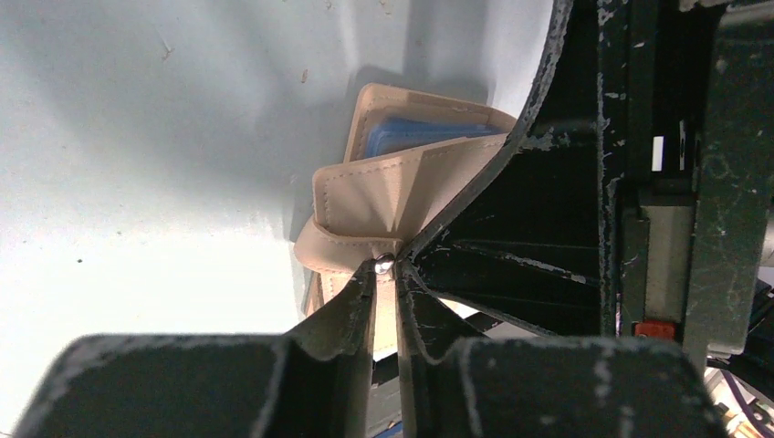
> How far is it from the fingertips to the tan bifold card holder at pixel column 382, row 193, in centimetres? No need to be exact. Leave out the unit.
3
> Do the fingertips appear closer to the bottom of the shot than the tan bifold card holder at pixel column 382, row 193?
yes
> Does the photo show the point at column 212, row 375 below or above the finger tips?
below
